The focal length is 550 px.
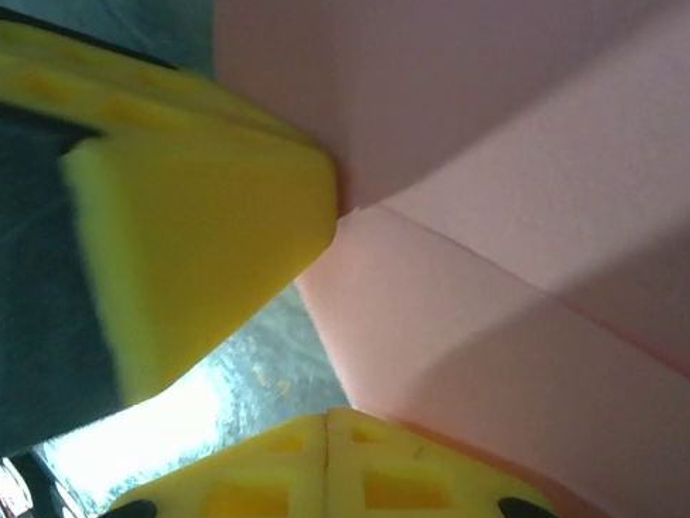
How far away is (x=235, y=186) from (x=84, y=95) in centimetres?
2.3

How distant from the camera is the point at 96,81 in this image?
73mm

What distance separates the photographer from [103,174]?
56 millimetres

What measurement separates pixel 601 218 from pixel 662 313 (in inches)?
0.48

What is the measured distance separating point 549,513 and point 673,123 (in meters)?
0.043

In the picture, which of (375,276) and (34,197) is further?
(375,276)

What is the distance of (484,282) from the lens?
76 mm

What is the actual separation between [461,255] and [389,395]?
0.032 metres

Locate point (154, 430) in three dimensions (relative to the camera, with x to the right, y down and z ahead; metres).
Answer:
(-0.060, 0.054, 0.173)

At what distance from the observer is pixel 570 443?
0.249ft

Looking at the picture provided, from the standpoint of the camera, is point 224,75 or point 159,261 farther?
point 224,75

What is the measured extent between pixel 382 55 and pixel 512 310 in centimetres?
3.8

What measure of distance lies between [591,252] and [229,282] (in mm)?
45

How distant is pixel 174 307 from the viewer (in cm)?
6.7

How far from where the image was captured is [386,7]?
0.231 feet

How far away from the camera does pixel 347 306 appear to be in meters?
0.095

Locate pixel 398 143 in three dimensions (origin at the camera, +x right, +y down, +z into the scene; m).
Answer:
(0.007, -0.016, 0.077)

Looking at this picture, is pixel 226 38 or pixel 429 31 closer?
pixel 429 31

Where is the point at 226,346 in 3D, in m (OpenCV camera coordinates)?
(-0.027, 0.020, 0.126)

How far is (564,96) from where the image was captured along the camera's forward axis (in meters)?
0.060

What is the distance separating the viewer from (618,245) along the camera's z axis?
63mm
